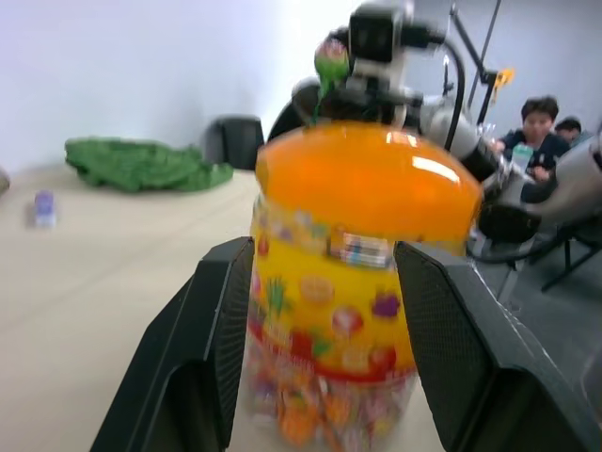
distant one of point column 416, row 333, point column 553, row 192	point column 553, row 192
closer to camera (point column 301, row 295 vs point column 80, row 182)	point column 301, row 295
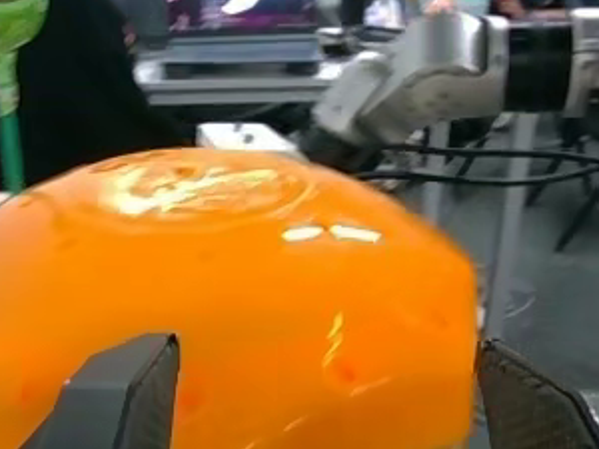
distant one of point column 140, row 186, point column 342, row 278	point column 140, row 186
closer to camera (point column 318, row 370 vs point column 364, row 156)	point column 318, row 370
